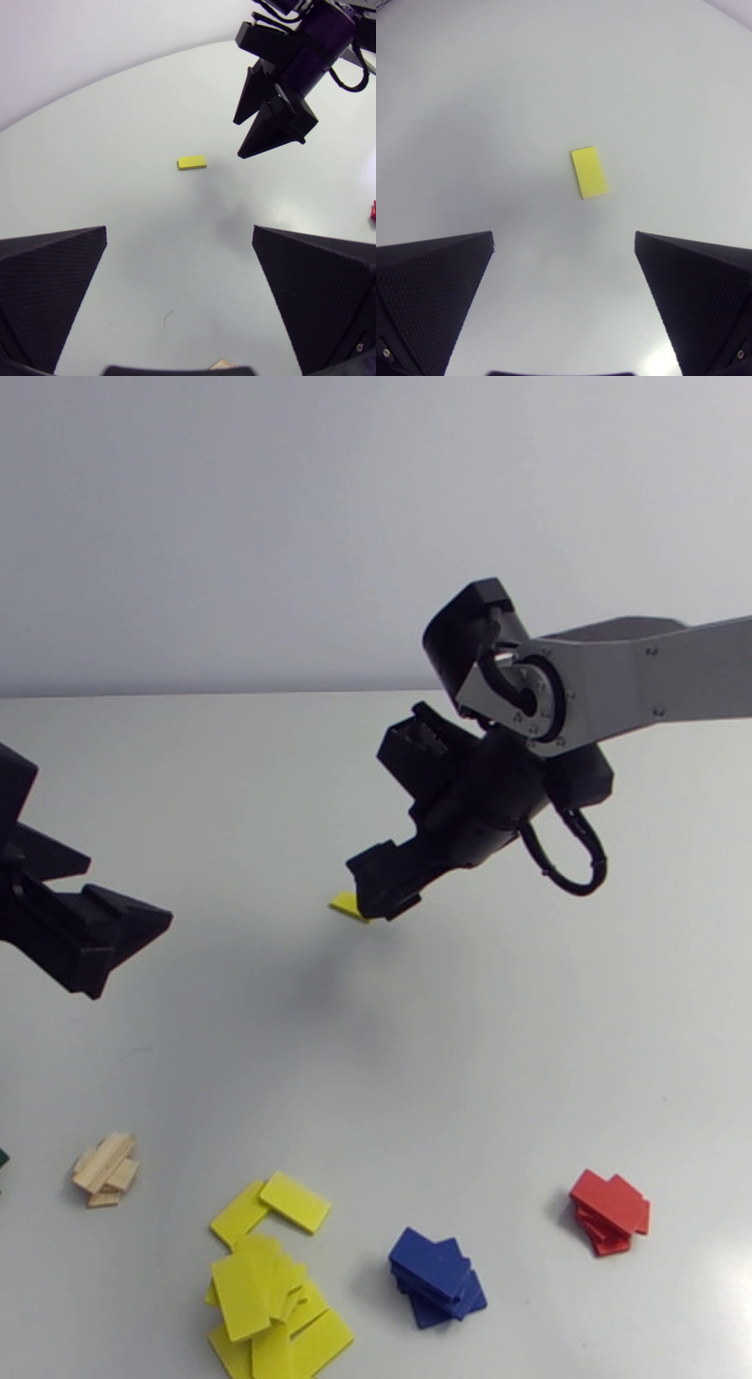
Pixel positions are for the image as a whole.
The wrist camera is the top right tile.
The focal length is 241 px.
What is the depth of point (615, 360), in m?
0.145
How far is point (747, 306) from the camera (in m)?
0.038
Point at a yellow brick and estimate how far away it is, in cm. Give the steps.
Location: (589, 172)
Edges: (582, 148), (596, 196)
Apparent size = √((596 − 582)² + (196 − 148)²) = 50 px
Physical size ≈ 4.3 cm
Distance = focal length × physical size / apparent size = 241 × 4.3 / 50 = 20.7 cm
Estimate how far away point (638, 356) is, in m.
0.145
